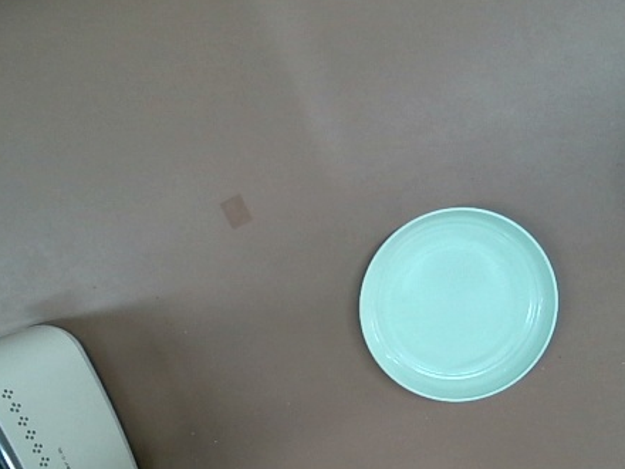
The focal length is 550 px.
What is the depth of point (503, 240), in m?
0.552
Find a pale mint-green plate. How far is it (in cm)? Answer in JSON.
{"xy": [458, 299], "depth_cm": 56.9}
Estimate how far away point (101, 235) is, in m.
0.581
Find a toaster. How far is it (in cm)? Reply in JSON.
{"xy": [3, 424], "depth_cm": 44.3}
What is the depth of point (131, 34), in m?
0.541
